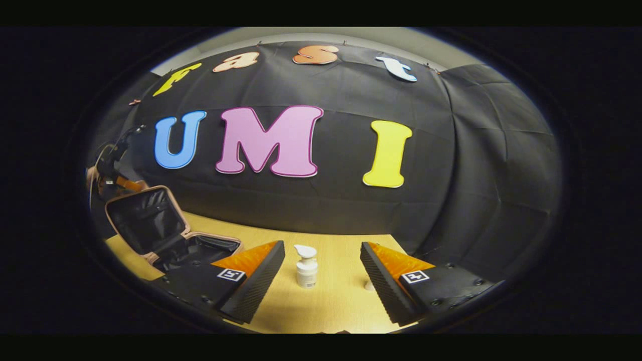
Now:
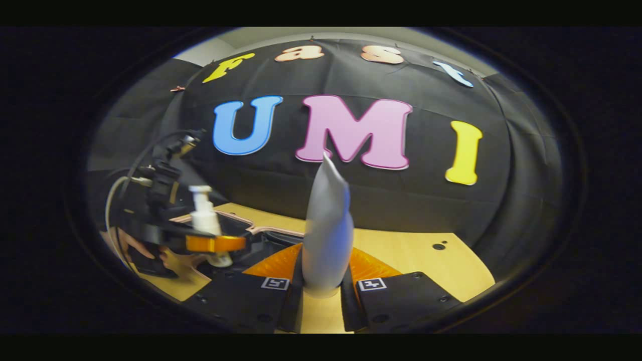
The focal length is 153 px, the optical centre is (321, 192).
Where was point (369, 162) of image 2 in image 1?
[277, 171]
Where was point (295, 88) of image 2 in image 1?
[218, 102]
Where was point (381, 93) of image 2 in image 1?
[296, 99]
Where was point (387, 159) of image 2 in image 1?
[294, 167]
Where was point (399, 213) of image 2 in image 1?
[319, 219]
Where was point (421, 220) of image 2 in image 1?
[347, 225]
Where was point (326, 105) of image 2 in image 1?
[239, 118]
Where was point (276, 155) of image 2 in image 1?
[202, 168]
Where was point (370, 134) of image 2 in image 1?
[277, 144]
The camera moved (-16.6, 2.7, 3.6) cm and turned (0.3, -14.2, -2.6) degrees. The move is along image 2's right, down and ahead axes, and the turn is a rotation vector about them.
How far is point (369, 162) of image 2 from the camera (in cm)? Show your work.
Same point in image 1: (277, 171)
Lens distortion: too large to triangulate
Depth ≈ 44.3 cm
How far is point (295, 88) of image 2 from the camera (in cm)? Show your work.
Same point in image 1: (218, 102)
Lens distortion: too large to triangulate
Depth ≈ 39.3 cm
